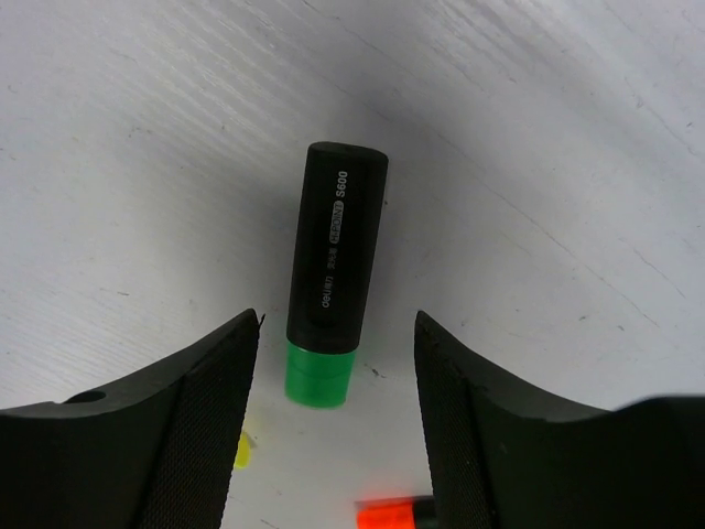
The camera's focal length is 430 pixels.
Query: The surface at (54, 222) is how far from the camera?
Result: 15.4 cm
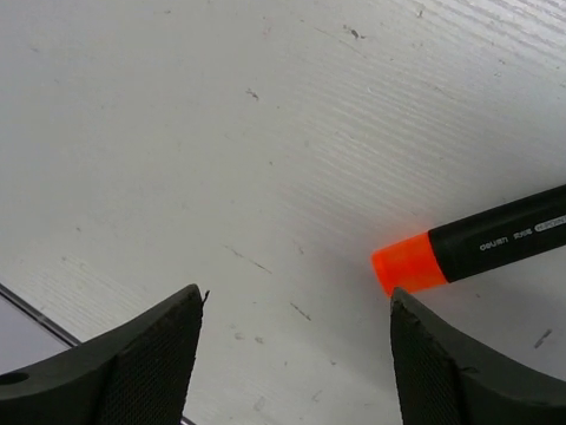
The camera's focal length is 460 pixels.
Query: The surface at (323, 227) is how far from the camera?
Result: 25.1 cm
